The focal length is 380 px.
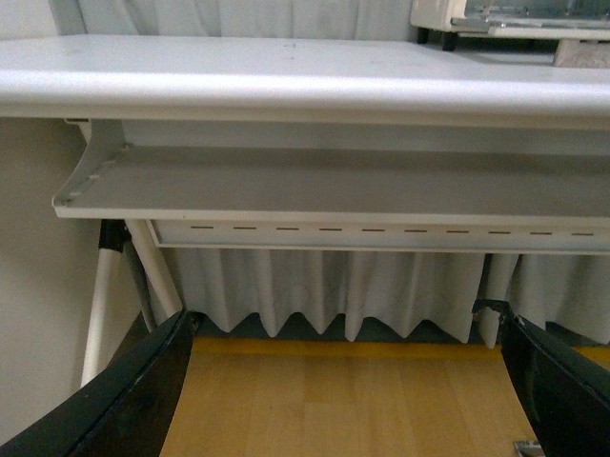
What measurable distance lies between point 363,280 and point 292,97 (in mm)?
647

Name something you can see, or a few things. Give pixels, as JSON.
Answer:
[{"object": "oven", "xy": [516, 14]}]

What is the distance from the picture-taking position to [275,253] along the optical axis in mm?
878

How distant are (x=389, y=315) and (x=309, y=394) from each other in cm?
27.9

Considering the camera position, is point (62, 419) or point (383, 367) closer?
point (62, 419)

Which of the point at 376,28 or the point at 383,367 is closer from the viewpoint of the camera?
the point at 376,28

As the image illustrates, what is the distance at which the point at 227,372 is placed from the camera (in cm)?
85.4

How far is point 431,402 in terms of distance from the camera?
816 millimetres

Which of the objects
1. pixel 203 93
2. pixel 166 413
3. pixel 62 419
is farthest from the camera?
pixel 203 93

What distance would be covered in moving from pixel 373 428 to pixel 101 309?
573 mm

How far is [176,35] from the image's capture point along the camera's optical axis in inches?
27.12

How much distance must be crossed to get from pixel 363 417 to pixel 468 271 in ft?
1.273

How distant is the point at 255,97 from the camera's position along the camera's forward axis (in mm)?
286

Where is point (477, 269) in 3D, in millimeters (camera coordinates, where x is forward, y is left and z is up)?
(832, -381, -79)

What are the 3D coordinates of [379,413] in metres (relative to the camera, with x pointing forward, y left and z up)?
(0.795, -0.158, -0.378)

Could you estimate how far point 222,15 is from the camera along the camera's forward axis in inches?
26.51

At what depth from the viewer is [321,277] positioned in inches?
34.67

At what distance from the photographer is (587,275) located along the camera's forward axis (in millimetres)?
799
